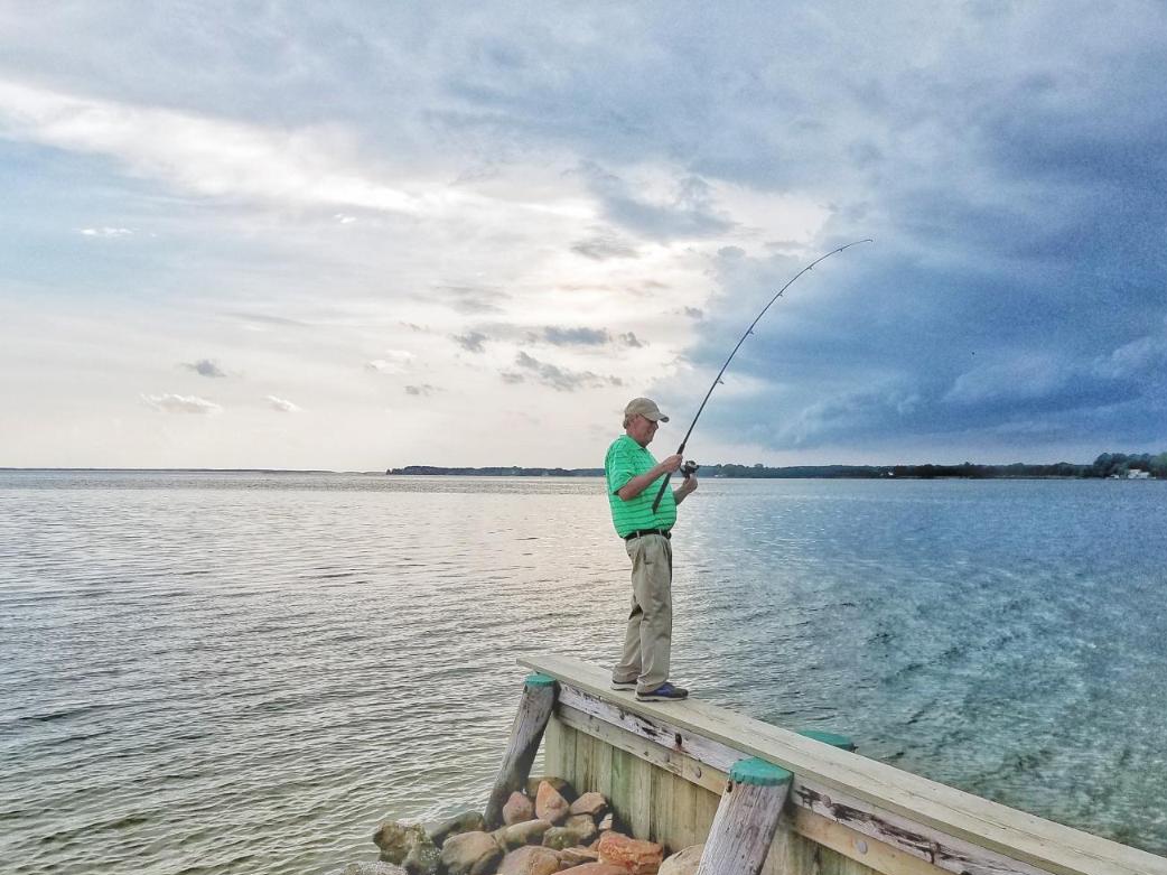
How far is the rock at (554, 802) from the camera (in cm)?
775.0
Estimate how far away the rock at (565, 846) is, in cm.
730.1
